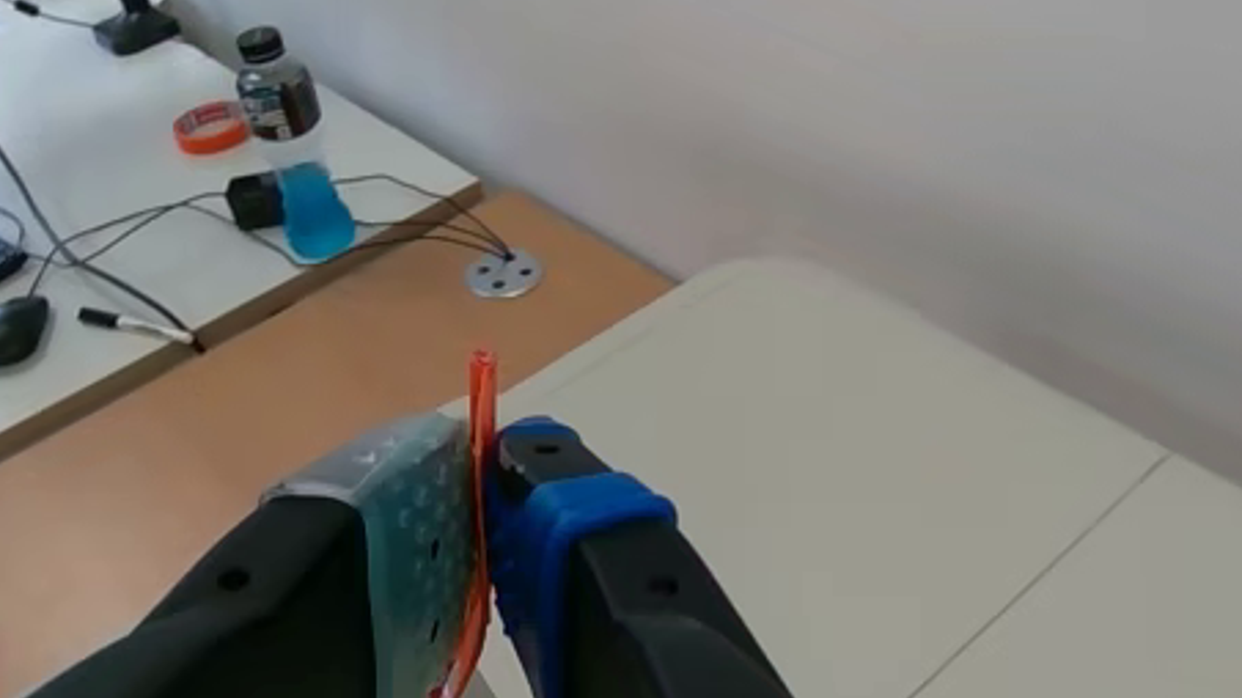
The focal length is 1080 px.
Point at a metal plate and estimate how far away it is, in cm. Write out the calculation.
Pixel: (493, 276)
Opposite edges: (469, 283), (542, 268)
Apparent size = sqrt((542 - 469)^2 + (283 - 268)^2) = 75 px
Actual size ≈ 7.2 cm
Depth = focal length * actual size / apparent size = 1080 * 7.2 / 75 = 103.7 cm
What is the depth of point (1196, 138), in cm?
56.5
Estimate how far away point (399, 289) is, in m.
1.05
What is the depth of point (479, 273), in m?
1.05
